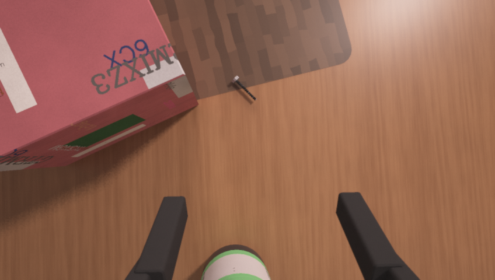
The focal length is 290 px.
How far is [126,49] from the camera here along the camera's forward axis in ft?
0.509

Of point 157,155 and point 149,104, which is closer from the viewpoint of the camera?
point 149,104

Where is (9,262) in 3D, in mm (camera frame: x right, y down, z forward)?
(-194, 100, 235)

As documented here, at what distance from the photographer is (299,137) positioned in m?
0.262

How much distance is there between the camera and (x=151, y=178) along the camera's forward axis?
24.8cm

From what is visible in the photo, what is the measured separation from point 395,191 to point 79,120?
0.261 metres

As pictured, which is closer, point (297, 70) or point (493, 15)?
point (297, 70)

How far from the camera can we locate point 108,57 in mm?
154

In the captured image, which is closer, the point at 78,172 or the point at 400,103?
the point at 78,172

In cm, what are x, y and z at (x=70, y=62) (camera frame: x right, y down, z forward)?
(-9.4, -4.1, 15.2)

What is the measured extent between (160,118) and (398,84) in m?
0.221

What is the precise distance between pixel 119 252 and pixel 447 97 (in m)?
0.331

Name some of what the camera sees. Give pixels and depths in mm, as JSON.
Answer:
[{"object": "box", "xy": [82, 78], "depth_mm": 152}, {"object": "bolt", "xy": [242, 87], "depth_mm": 254}]

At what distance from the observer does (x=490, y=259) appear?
10.74 inches

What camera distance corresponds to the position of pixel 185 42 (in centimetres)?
25.6

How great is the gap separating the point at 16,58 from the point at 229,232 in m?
0.192

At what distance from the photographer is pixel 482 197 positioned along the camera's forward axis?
27.5 cm

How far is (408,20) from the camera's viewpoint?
27.7 centimetres
